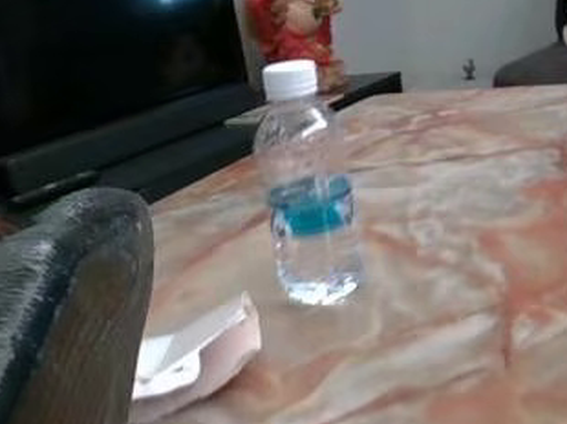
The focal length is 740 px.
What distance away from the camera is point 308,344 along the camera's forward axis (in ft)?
1.309

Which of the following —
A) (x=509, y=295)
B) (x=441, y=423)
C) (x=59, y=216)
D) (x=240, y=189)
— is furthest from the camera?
(x=240, y=189)

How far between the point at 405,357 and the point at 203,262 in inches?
8.73

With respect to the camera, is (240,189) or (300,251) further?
(240,189)

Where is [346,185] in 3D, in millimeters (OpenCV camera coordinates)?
(36, -15, 432)

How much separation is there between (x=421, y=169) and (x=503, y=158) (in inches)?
2.95

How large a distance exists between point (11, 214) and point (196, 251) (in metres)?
0.929

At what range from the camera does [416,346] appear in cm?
37.5

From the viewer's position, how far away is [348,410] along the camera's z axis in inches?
13.09

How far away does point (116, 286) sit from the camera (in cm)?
8.0

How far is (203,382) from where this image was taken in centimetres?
34.5

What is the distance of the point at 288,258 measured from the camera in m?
0.438

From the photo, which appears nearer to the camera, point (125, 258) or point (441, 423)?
point (125, 258)

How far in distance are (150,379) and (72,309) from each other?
27.7cm

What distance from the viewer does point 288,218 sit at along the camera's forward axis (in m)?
0.425

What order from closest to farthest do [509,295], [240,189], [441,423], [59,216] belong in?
[59,216] < [441,423] < [509,295] < [240,189]

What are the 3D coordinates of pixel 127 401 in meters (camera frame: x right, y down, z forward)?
(-0.019, 0.023, 0.090)

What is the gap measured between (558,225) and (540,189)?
0.085 metres

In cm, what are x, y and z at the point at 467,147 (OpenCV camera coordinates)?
(17.9, -6.3, 72.3)

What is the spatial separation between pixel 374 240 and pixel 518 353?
0.622 ft

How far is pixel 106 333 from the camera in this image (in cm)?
7.8

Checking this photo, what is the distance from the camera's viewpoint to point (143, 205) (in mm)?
95

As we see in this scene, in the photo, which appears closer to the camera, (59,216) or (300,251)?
(59,216)
